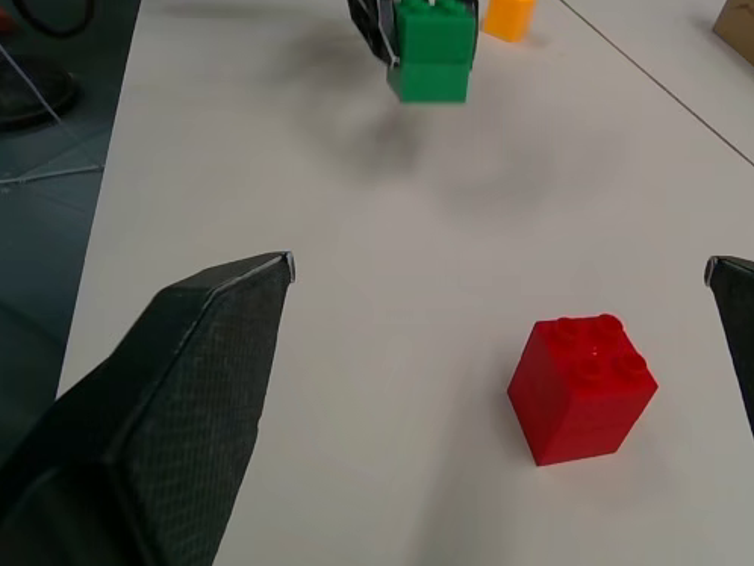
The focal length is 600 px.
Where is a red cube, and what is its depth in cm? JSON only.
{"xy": [582, 388], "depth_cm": 17.0}
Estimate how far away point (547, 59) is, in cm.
46.9
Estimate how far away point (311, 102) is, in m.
0.335
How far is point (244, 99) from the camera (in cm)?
32.3
